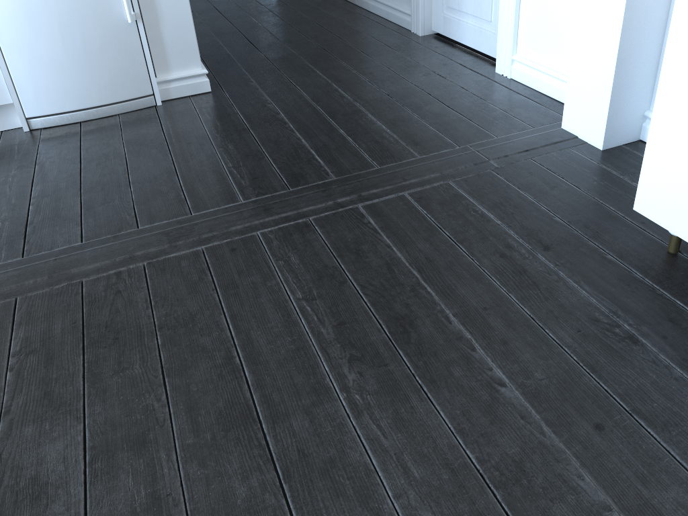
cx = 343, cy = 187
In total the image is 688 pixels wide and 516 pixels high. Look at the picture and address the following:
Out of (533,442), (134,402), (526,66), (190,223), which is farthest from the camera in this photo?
(526,66)

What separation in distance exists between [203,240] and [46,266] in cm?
46

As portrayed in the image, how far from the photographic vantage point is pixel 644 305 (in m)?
1.46

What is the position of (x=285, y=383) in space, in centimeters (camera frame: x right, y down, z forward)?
(-13, 44, 132)

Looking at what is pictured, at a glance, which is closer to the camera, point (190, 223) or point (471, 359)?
point (471, 359)

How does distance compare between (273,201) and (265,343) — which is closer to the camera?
(265,343)

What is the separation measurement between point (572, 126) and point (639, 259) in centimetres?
81

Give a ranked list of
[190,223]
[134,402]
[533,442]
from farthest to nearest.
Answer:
[190,223] > [134,402] > [533,442]

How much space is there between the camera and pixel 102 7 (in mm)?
2611

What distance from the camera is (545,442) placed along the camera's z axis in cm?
115

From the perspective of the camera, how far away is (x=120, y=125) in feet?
9.05

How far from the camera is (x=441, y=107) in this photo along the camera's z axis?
2640 millimetres

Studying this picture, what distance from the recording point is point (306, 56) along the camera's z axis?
3.45 metres

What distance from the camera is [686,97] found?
4.49 feet

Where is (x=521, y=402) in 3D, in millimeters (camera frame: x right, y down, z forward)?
(371, 448, 1234)

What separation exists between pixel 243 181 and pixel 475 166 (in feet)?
2.77

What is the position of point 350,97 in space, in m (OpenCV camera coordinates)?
(0.03, -0.43, 2.82)

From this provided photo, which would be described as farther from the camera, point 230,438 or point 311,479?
point 230,438

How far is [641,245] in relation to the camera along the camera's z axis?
1.67 meters

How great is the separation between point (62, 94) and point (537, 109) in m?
2.13

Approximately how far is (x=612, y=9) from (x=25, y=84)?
241 centimetres

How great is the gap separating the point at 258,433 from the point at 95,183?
138cm

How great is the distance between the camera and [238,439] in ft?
3.95
